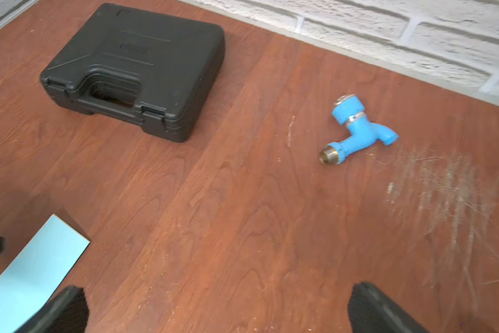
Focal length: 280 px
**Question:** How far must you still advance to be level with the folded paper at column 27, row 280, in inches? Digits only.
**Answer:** 6.2

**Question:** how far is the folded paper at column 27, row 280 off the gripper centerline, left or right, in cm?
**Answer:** left by 22.9

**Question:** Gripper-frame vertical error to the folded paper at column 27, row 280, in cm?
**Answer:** down by 18.8

